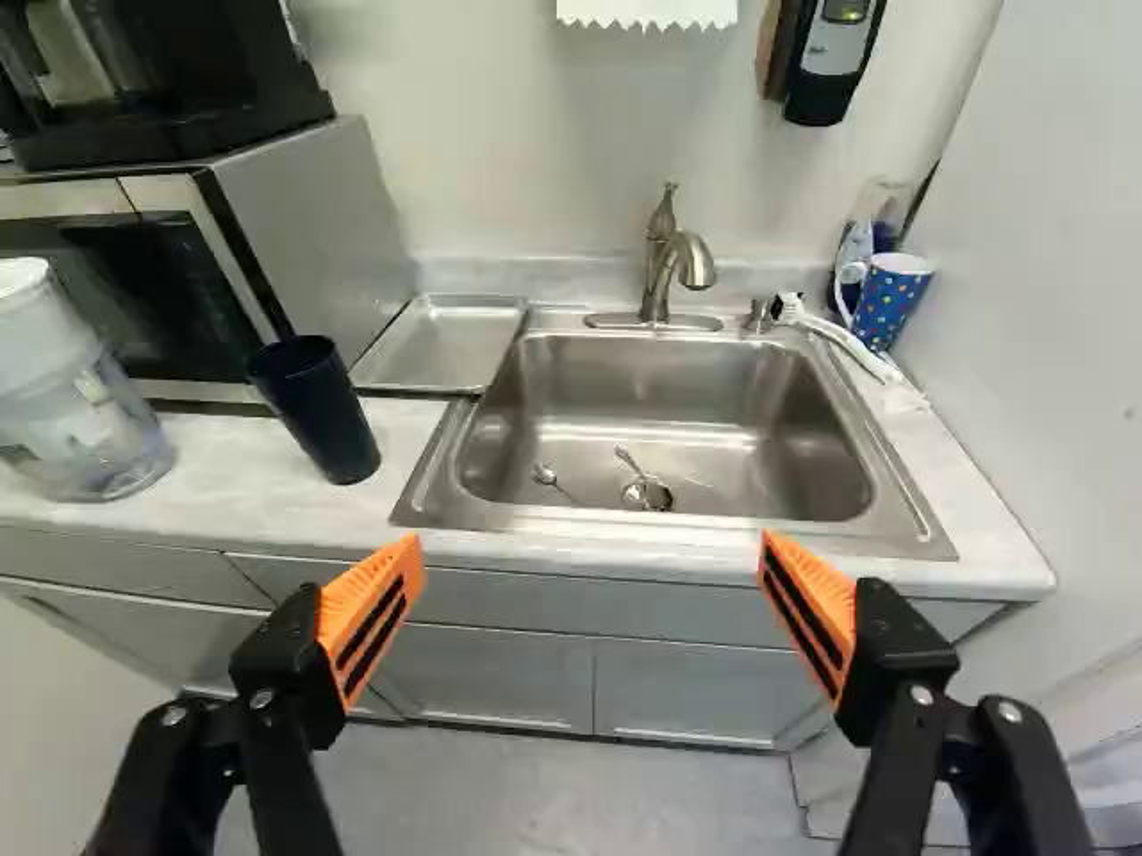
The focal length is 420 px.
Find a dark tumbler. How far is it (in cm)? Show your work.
Location: (316, 411)
Edge pixels: (282, 338), (348, 485)
Apparent size = sqrt((348 - 282)^2 + (485 - 338)^2) = 161 px
Physical size: about 17.1 cm
Depth = focal length * physical size / apparent size = 420 * 17.1 / 161 = 44.6 cm
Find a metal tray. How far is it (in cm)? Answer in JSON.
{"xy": [438, 345], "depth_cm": 71.2}
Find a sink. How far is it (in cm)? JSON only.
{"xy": [661, 411], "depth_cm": 81.2}
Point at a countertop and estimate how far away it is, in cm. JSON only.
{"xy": [223, 491], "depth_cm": 49.7}
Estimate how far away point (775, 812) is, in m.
0.86
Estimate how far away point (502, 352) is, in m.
0.68
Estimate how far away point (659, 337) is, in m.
0.73
